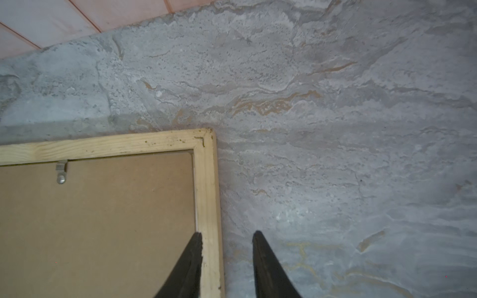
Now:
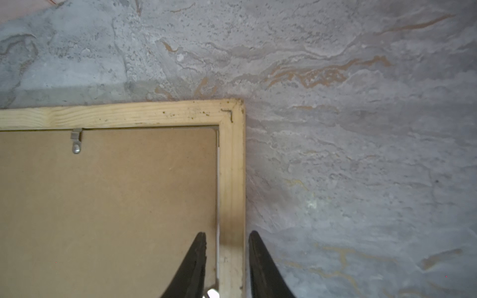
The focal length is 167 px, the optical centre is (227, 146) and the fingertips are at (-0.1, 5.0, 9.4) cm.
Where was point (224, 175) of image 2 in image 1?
[200, 191]
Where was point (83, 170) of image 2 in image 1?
[68, 199]
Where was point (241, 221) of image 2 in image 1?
[216, 230]
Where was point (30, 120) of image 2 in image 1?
[14, 155]
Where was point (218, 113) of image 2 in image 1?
[192, 140]
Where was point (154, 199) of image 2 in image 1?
[139, 218]
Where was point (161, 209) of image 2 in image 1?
[145, 227]
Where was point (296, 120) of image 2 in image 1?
[256, 141]
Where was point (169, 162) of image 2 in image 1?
[152, 184]
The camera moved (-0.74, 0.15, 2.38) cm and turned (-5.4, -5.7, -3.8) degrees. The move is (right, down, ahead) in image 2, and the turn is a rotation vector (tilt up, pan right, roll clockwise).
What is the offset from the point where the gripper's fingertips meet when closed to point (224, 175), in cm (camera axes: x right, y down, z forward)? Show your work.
In image 1: (200, 191)
Lens distortion: small
Without the rotation = (200, 191) rotated by (5.4, 5.7, 3.8) degrees = (215, 173)
Parallax in x = 215 − 224 = -9 px, too small to triangulate
Depth ≈ 10.5 cm
Right of the camera = (x − centre x) × depth ÷ focal length = (224 − 227) × 10.5 ÷ 167 = -0.2 cm
Down from the camera = (y − centre y) × depth ÷ focal length = (175 − 146) × 10.5 ÷ 167 = 1.8 cm
Offset = (right, down, depth) − fingertips = (-0.2, 1.8, 10.5) − (-0.1, 5.0, 9.4) = (-0.1, -3.2, 1.1) cm
Between the fingers? no
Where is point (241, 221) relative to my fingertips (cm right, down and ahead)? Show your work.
In image 1: (216, 230)
Lens distortion: small
Without the rotation = (216, 230) rotated by (5.4, 5.7, 3.8) degrees = (228, 211)
Parallax in x = 228 − 241 = -13 px
Pixels from centre = 228 − 227 = 1 px
Depth = (focal length × move right − pixels from centre × move ahead) ÷ parallax = (167 × (-0.74) − 1 × 2.38) ÷ (-13) = (-123.58 − 2.38) ÷ (-13) = -125.96 ÷ (-13) = 9.7 cm
Right of the camera ≈ 0.8 cm
Down from the camera ≈ 4.1 cm
Offset = (right, down, depth) − fingertips = (0.8, 4.1, 9.7) − (-0.1, 5.0, 9.4) = (0.9, -0.9, 0.3) cm
Between the fingers? maybe
